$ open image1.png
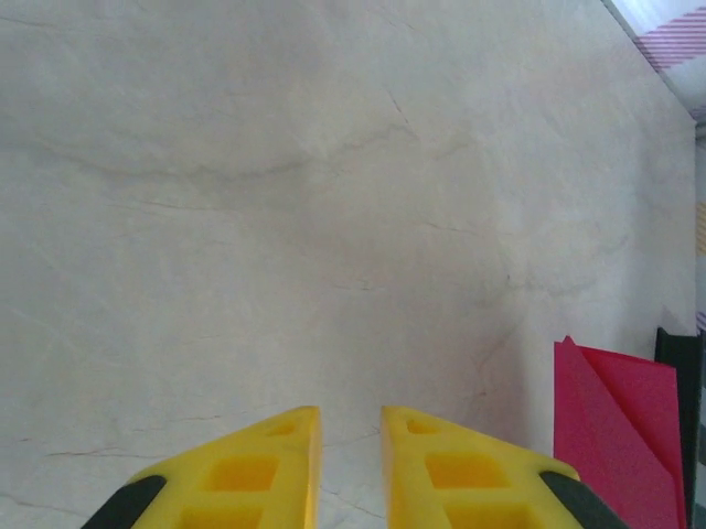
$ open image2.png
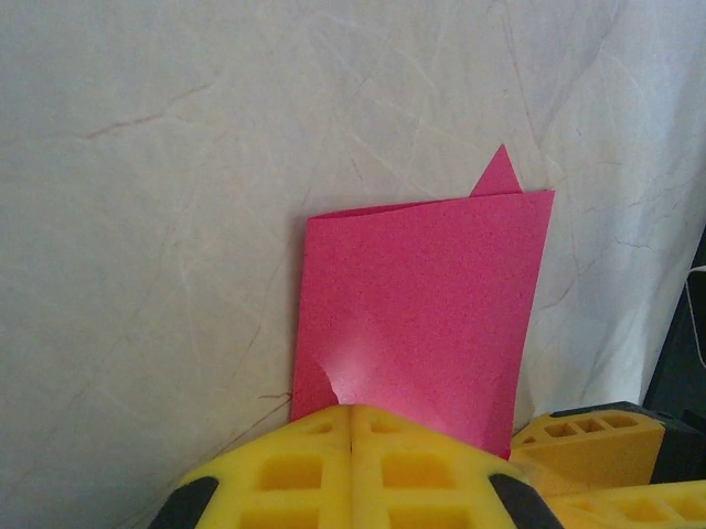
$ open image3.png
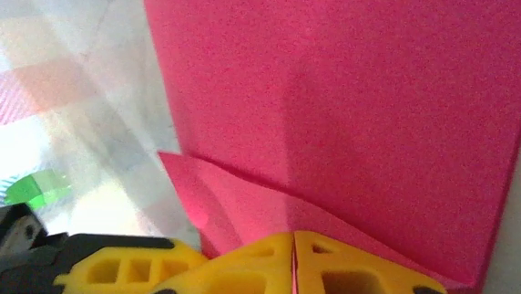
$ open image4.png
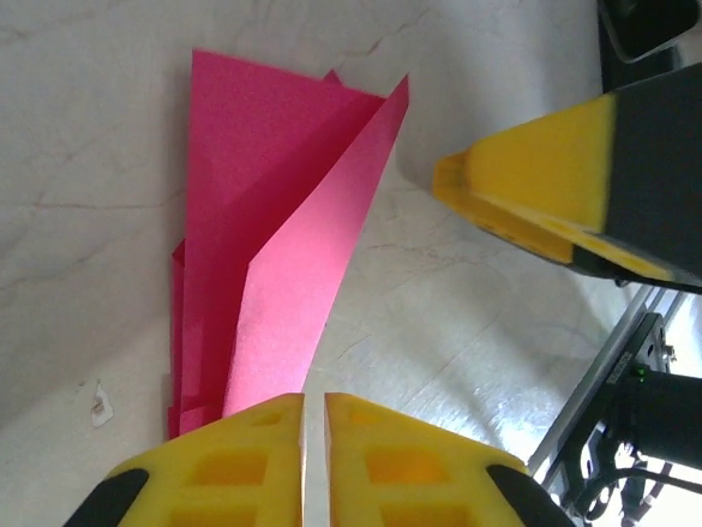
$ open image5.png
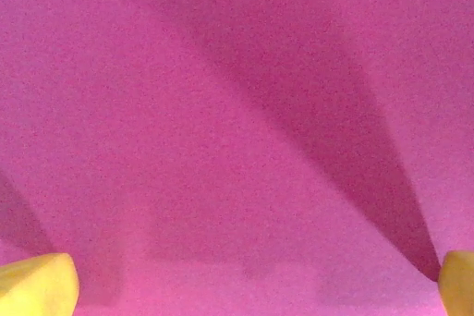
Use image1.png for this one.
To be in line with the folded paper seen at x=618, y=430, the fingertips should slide 6.2 inches right.
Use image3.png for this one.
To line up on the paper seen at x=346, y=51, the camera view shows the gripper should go up.
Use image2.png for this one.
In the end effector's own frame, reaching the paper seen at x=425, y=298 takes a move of 0.7 inches right, 0.9 inches up and 0.7 inches forward.
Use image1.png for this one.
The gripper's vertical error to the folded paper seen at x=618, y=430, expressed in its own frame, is 4.8 inches down.
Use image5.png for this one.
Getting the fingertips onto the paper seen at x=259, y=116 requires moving 0.0 inches right, 1.5 inches up and 0.5 inches forward.
